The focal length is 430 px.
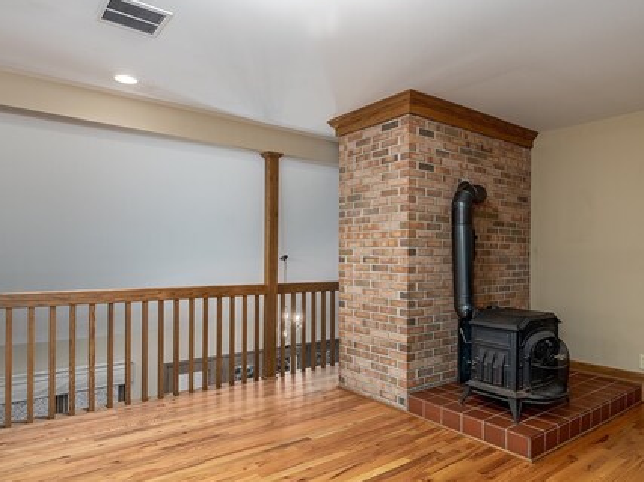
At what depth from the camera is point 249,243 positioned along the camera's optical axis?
18.2ft

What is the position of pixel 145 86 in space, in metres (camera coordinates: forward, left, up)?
(3.31, 1.34, 1.17)

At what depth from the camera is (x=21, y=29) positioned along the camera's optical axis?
2480mm

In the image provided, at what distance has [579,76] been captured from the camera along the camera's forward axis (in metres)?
3.08

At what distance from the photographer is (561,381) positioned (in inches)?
124

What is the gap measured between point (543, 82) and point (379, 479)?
2.88 m

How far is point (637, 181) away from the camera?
12.5 ft

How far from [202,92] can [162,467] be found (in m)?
2.65

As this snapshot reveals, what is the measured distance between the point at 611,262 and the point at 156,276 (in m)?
4.92

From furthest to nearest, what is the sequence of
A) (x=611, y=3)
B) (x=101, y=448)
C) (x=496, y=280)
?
(x=496, y=280) → (x=101, y=448) → (x=611, y=3)

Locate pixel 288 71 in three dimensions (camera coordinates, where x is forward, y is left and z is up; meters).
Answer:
(3.04, 0.23, 1.17)

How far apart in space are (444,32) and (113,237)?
385cm

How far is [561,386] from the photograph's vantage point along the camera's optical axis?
10.2 ft

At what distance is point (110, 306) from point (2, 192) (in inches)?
59.6

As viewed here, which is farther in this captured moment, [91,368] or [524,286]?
[524,286]

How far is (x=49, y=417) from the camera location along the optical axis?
3.15 metres

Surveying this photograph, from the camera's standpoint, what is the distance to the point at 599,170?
4032 mm

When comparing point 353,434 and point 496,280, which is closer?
point 353,434

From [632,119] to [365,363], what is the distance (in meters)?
3.11

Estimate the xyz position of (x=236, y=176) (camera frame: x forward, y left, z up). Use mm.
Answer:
(4712, 936, 689)

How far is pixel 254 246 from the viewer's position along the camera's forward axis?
5.62 m

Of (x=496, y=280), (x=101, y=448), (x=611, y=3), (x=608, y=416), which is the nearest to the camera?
(x=611, y=3)

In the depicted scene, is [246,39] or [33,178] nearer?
[246,39]
